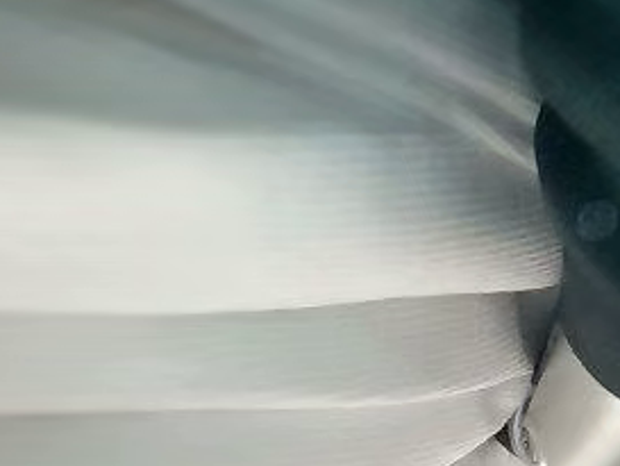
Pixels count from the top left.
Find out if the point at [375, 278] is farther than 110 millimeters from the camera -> No
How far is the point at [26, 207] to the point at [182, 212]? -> Roughly 12 millimeters
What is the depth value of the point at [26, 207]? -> Roughly 63 millimeters
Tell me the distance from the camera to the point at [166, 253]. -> Roughly 67 millimeters
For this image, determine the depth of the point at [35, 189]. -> Roughly 63 millimeters
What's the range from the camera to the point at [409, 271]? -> Roughly 69 millimeters
